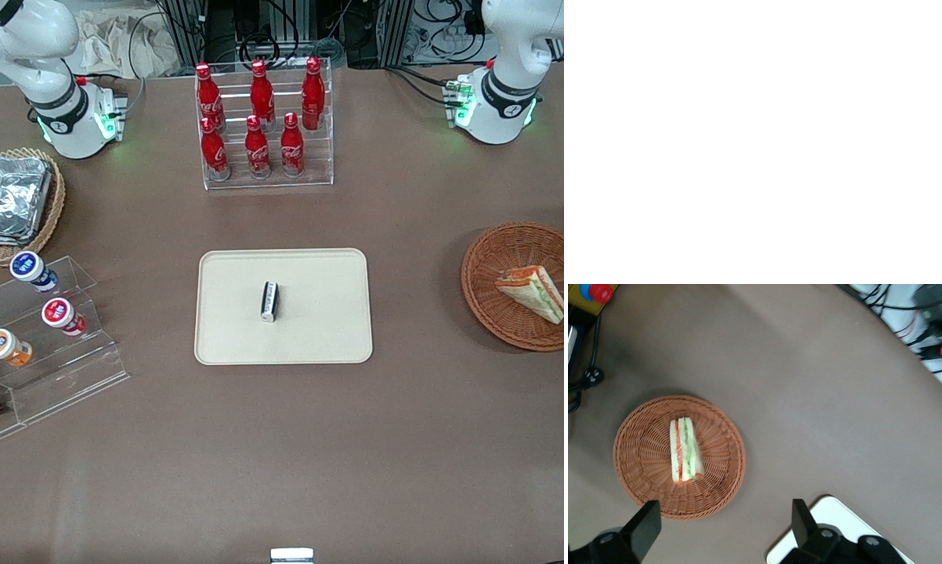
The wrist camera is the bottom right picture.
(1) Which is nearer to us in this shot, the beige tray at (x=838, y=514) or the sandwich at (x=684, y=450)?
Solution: The sandwich.
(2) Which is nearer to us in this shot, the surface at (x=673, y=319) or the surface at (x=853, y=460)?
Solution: The surface at (x=673, y=319).
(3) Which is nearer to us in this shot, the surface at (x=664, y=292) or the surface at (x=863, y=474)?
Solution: The surface at (x=664, y=292).
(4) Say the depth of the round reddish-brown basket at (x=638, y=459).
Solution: Around 53.8cm.
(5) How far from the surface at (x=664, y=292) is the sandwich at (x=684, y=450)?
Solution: Around 34.5cm.
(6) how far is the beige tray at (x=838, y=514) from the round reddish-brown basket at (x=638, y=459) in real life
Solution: Around 53.0cm.
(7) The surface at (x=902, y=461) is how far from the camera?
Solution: Around 59.0cm.
